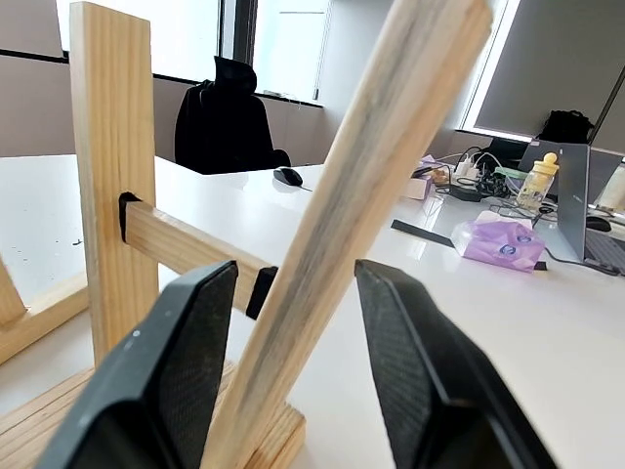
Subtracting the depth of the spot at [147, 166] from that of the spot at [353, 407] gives 5 cm.
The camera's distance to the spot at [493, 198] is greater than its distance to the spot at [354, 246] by 98 cm.
